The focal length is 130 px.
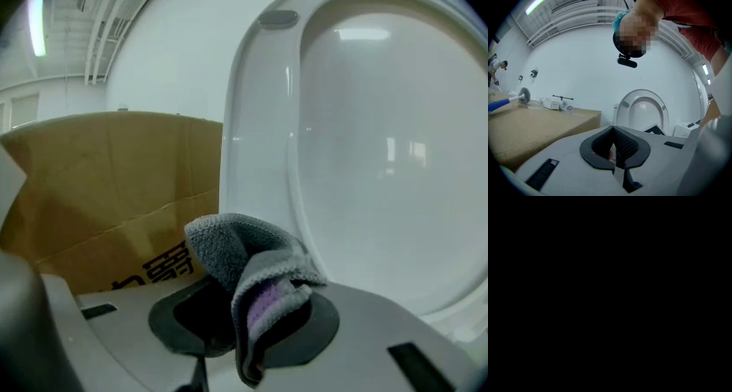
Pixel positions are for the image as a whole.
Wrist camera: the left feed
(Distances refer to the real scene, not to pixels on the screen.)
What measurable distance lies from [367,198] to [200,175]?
21.1 cm

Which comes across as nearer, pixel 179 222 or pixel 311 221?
pixel 311 221

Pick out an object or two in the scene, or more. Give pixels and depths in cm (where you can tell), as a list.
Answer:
- toilet seat (260,148): 10.5 cm
- cloth (228,245): 8.1 cm
- lid (406,156)

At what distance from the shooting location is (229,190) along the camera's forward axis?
0.374ft

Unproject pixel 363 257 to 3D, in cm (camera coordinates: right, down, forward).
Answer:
(9.6, 4.9, 7.9)

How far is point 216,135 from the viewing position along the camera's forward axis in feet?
0.715

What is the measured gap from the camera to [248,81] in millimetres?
99

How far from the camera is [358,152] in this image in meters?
0.073

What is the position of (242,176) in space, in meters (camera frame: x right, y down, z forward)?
(-0.001, -0.016, 0.114)

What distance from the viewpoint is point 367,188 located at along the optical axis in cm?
7.3

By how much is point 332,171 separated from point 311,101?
0.178ft

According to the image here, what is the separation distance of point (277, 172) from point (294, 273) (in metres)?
0.072

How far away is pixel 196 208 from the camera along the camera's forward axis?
21.5cm

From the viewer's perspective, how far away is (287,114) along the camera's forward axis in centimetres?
9.0

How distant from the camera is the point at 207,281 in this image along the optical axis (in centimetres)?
7.5

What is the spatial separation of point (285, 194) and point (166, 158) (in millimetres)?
151

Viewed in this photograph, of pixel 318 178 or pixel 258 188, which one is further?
pixel 258 188
